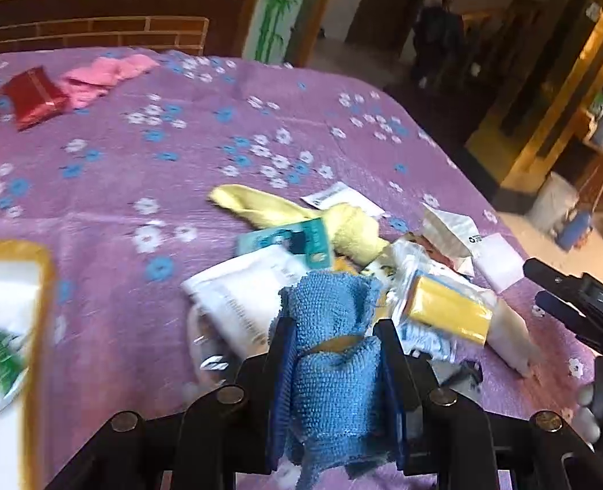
**In this photo, does the surface at (x=461, y=409) lie less than 48 millimeters from the point the shot was taken from? (yes/no)**
No.

**Give me the depth of the surface at (x=298, y=4).**
Depth: 1135 millimeters.

**What distance is the surface at (x=275, y=93) from the camera at?**
Approximately 556 millimeters.

